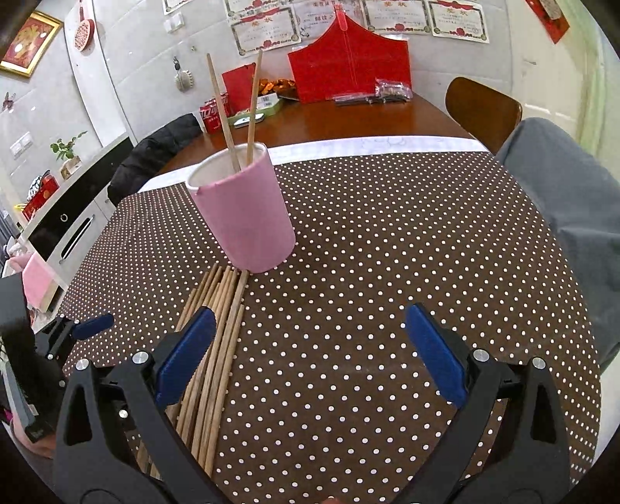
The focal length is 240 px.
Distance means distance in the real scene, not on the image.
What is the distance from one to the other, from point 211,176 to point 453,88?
896 millimetres

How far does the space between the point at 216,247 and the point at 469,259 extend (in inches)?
11.38

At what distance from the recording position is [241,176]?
17.4 centimetres

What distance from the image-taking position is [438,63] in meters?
0.693

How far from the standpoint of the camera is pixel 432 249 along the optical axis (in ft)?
0.712

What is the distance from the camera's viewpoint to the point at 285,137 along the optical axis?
0.516m

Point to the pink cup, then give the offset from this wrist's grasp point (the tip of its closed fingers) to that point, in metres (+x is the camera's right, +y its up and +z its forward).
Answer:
[242, 217], offset (-0.058, 0.055, 0.064)

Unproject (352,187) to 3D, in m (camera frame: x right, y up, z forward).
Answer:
(0.057, 0.072, 0.318)

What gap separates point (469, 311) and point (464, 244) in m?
0.076

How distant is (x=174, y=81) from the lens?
84.8 cm

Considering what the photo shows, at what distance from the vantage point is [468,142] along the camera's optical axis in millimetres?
353

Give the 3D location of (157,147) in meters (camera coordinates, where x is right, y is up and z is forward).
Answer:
(-0.540, 0.324, 0.672)

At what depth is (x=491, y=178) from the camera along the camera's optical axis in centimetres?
27.1

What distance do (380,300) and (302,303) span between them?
2.69 inches

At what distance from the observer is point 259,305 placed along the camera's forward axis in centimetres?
21.5

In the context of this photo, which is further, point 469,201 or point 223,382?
point 469,201

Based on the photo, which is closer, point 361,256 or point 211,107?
point 361,256

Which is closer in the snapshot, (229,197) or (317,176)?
(229,197)
